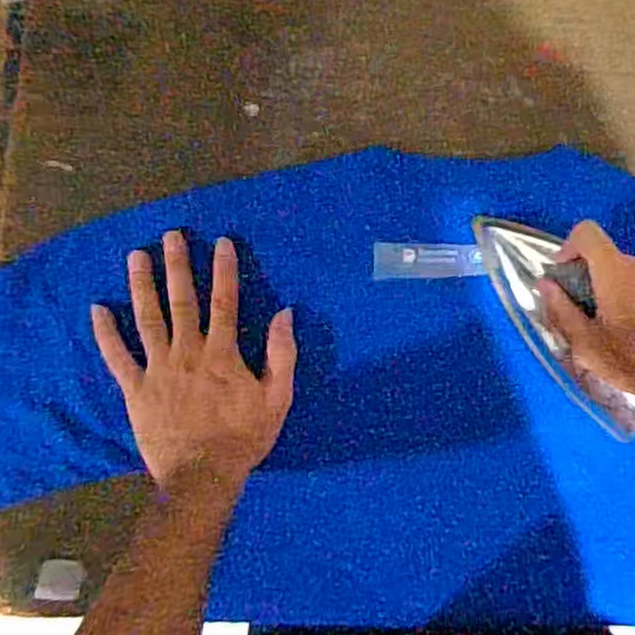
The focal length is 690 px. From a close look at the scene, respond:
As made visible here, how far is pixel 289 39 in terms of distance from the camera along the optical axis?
1.768 ft

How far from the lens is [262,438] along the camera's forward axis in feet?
1.678

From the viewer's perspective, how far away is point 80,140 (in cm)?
54.5

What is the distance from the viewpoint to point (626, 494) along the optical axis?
0.533m

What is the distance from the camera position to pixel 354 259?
53.7 cm

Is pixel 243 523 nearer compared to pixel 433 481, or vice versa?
pixel 243 523

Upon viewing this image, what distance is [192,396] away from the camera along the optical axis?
1.659ft

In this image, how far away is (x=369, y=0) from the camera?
53.5 centimetres

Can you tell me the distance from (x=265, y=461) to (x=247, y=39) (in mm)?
324

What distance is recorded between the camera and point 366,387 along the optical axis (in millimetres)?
544

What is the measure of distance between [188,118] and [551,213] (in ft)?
0.984

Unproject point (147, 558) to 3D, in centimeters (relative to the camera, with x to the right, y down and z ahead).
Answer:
(-10.0, 14.4, 45.0)

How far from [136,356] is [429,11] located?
1.169 ft

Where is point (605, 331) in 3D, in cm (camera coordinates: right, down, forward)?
(18.4, 0.9, 42.7)

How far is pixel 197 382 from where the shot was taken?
19.99 inches

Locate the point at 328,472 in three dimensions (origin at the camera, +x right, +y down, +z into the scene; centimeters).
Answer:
(1.0, 11.4, 53.2)

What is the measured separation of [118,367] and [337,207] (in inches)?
7.83

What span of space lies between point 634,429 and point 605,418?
23mm

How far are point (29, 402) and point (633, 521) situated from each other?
1.519 ft
